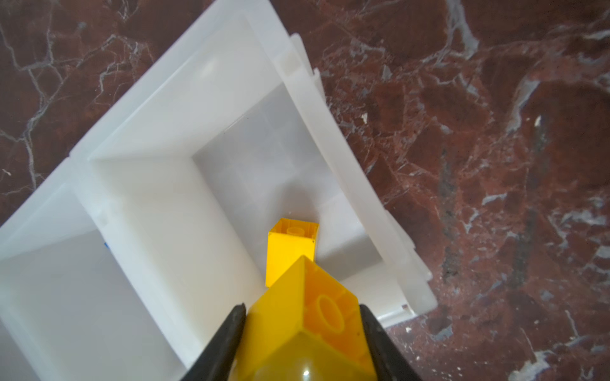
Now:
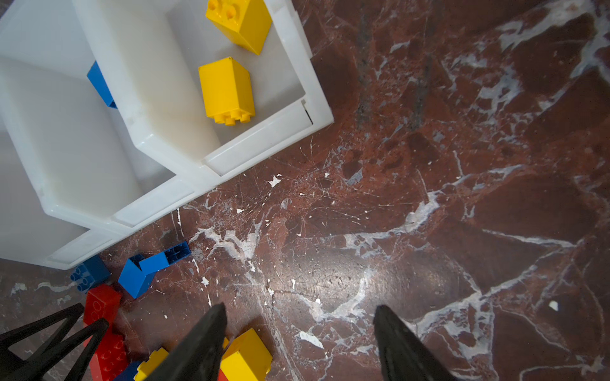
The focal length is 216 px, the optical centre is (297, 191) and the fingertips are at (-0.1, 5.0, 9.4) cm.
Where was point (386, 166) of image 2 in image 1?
[481, 324]
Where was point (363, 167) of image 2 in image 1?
[453, 323]
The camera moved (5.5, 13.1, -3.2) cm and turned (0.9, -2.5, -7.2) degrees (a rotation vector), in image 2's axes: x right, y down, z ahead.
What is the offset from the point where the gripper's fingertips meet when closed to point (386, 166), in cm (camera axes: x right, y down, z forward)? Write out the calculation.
In image 1: (481, 324)
Lens distortion: small
Without the rotation = (481, 324) rotated by (-0.9, 2.5, 7.2) degrees = (480, 358)
Parallax in y = 358 - 166 = 192 px
Pixels from centre = 358 - 191 = 167 px
Depth = (focal length × move down - pixels from centre × move ahead) / parallax = (216 × 13.1 - 167 × (-3.2)) / 192 = (2829.6 - (-534.4)) / 192 = 3364 / 192 = 17.5 cm
Right of the camera = (x - centre x) × depth / focal length = (386 - 297) × 17.5 / 216 = 7.2 cm
Down from the camera = (y - centre y) × depth / focal length = (166 - 191) × 17.5 / 216 = -2.0 cm
From the fingertips = (right, down, depth) - fingertips = (7.2, -2.0, 17.5) - (-0.1, 5.0, 9.4) = (7.3, -7.0, 8.1) cm
Between the fingers? no
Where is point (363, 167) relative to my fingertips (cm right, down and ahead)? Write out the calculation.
In image 1: (453, 323)
Lens distortion: small
Without the rotation = (453, 323) rotated by (-0.9, 2.5, 7.2) degrees = (451, 352)
Parallax in y = 352 - 167 = 185 px
Pixels from centre = 352 - 191 = 161 px
Depth = (focal length × move down - pixels from centre × move ahead) / parallax = (216 × 13.1 - 161 × (-3.2)) / 185 = (2829.6 - (-515.2)) / 185 = 3344.8 / 185 = 18.1 cm
Right of the camera = (x - centre x) × depth / focal length = (363 - 297) × 18.1 / 216 = 5.5 cm
Down from the camera = (y - centre y) × depth / focal length = (167 - 191) × 18.1 / 216 = -2.0 cm
From the fingertips = (right, down, depth) - fingertips = (5.5, -2.0, 18.1) - (-0.1, 5.0, 9.4) = (5.6, -7.0, 8.7) cm
Between the fingers? no
